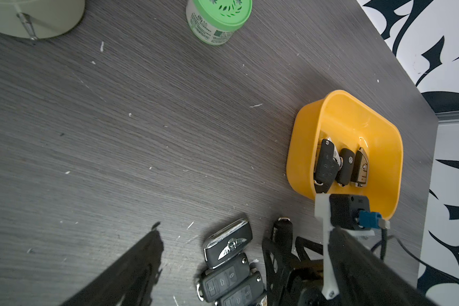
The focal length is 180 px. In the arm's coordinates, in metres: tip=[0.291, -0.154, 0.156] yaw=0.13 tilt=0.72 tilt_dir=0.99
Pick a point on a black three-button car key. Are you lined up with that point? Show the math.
Black three-button car key: pixel (220, 282)
Going straight down, the gripper lands at: (185, 191)
Offset right in the picture ≈ 0.040 m
Offset up in the picture ≈ -0.104 m
Picture right, in the arm's axes = (cos(yaw), sin(yaw)) = (cos(0.13), sin(0.13)) = (0.992, 0.130)
Picture up, in the arm's axes = (-sin(yaw), cos(yaw)) = (-0.130, 0.992)
Move = offset right × picture right + offset up × picture up = 0.040 × (0.992, 0.130) + (-0.104) × (-0.130, 0.992) = (0.053, -0.098) m
Target = tip + move = (0.291, -0.154) + (0.053, -0.098) = (0.344, -0.252) m
Length of the move = √(0.053² + (-0.098)²) = 0.111 m
Lined up (within 0.02 m)? 0.111 ≥ 0.02, so no
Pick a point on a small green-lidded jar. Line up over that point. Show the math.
Small green-lidded jar: pixel (218, 8)
Going straight down, the gripper lands at: (185, 191)
Offset right in the picture ≈ 0.018 m
Offset up in the picture ≈ 0.186 m
Picture right, in the arm's axes = (cos(yaw), sin(yaw)) = (cos(0.13), sin(0.13)) = (0.992, 0.130)
Picture up, in the arm's axes = (-sin(yaw), cos(yaw)) = (-0.130, 0.992)
Move = offset right × picture right + offset up × picture up = 0.018 × (0.992, 0.130) + 0.186 × (-0.130, 0.992) = (-0.006, 0.187) m
Target = tip + move = (0.291, -0.154) + (-0.006, 0.187) = (0.285, 0.033) m
Length of the move = √((-0.006)² + 0.187²) = 0.187 m
Lined up already (within 0.02 m)? 0.187 ≥ 0.02, so no
